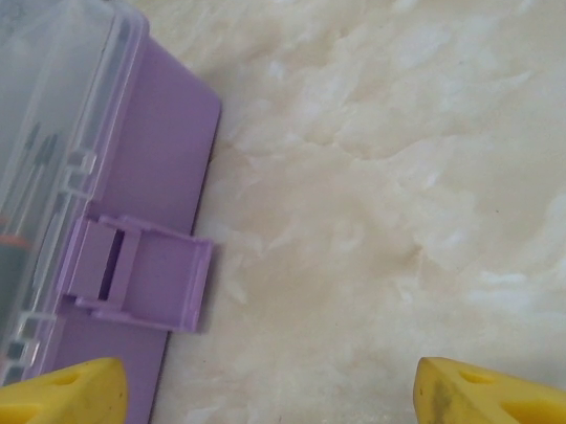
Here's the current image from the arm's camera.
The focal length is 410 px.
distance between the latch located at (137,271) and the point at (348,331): 95 mm
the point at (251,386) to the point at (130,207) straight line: 100 mm
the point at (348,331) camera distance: 164 mm
